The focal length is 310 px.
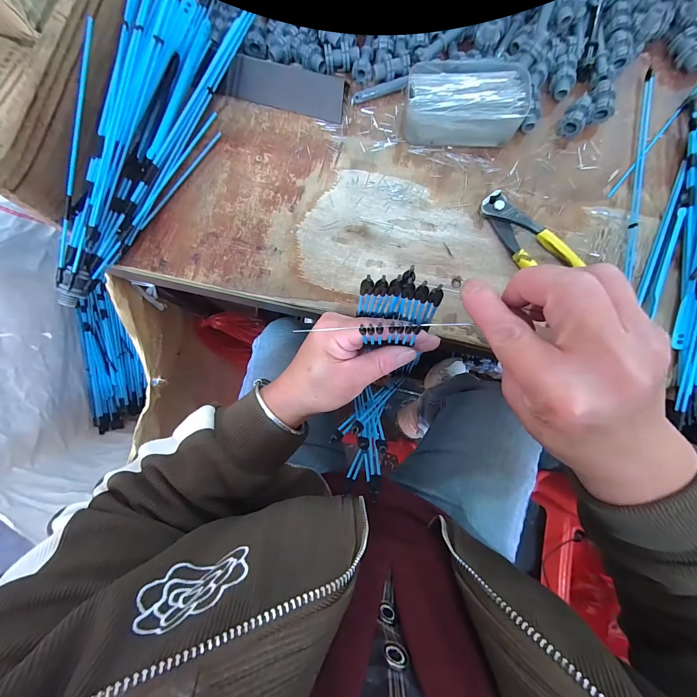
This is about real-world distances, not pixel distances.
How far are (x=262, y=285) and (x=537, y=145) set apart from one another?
13.03 inches

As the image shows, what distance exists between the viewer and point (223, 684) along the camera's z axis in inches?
3.97

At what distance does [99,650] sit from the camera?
4.94 inches

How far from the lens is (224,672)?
103mm

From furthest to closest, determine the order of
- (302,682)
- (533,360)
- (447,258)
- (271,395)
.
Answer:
1. (447,258)
2. (271,395)
3. (533,360)
4. (302,682)

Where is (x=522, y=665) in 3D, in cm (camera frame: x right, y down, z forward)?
(6.9, 12.6, 12.5)

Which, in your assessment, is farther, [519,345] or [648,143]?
[648,143]

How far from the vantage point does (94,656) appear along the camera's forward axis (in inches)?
4.85

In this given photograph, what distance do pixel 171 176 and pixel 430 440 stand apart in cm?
45.9

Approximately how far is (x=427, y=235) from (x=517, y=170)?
12.3 centimetres

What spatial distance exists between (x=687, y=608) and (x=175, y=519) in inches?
12.81

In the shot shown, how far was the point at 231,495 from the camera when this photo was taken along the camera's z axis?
0.817 ft

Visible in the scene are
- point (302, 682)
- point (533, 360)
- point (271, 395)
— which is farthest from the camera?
point (271, 395)

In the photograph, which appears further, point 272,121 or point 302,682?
point 272,121

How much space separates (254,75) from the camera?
0.339 m

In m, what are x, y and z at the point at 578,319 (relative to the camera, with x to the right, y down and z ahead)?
(0.094, -0.012, 0.128)

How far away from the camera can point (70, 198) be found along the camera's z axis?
27.9 centimetres

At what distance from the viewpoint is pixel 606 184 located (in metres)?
0.331

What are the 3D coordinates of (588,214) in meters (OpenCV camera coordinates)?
(0.249, -0.139, 0.326)

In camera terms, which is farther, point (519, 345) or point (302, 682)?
point (519, 345)

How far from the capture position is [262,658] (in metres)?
0.107

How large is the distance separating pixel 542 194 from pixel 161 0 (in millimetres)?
399

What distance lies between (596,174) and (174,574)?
49.6cm
